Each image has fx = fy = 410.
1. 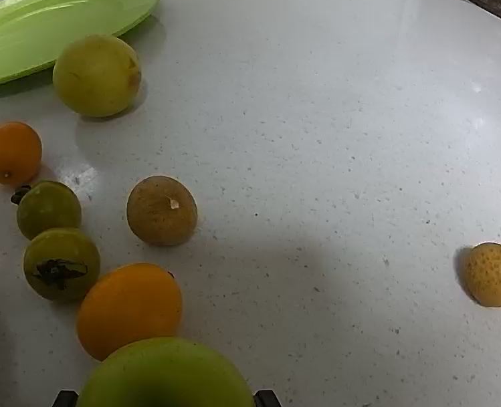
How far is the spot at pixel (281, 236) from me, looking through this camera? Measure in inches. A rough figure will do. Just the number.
7
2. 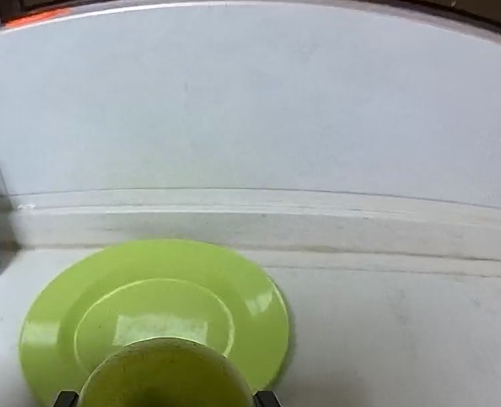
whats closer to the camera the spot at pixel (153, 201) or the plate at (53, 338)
plate at (53, 338)
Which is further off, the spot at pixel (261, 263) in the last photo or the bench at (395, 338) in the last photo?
spot at pixel (261, 263) in the last photo
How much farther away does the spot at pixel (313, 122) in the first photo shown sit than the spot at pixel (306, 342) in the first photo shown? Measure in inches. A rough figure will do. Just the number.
3
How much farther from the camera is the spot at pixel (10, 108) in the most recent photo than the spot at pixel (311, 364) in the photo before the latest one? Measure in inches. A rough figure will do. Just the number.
9
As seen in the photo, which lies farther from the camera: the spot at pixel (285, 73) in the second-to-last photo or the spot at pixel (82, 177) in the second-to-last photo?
spot at pixel (285, 73) in the second-to-last photo
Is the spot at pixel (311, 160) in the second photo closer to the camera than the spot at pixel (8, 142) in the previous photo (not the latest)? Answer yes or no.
no
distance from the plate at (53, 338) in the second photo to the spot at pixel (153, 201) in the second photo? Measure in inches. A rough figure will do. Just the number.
7
